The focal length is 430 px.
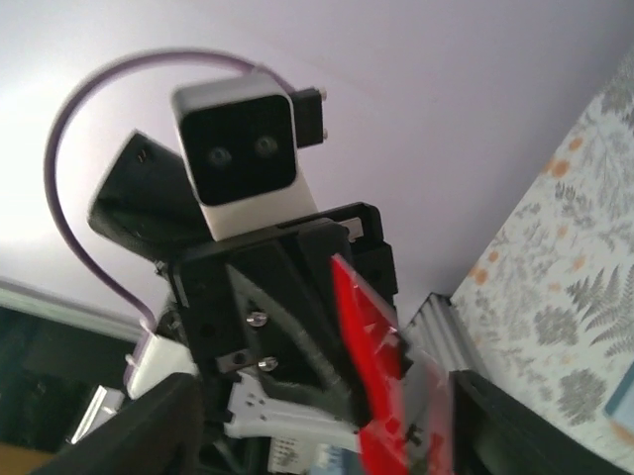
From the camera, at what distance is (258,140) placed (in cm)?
16.3

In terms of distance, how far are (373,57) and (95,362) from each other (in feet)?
2.569

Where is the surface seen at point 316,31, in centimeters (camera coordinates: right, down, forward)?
(-0.1, -28.4, 58.5)

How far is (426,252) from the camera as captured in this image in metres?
0.776

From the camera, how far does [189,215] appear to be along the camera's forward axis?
0.785 ft

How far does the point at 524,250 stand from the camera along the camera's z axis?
24.58 inches

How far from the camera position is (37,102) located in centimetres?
61.3

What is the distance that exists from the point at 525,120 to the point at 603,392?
411 mm

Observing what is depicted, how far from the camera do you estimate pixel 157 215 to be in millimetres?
235

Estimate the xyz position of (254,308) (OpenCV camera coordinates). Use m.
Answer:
(-0.024, 0.028, 0.166)

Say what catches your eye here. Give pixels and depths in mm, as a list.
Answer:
- card (369, 356): 109 mm

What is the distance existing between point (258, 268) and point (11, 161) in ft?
2.245

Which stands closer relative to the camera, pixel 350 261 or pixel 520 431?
pixel 520 431

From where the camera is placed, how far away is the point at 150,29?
1.882 feet

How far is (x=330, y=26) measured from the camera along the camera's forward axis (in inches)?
22.97

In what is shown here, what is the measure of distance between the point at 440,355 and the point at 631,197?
14.78 inches

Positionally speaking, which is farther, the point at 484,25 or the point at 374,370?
the point at 484,25

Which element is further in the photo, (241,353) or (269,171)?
(241,353)
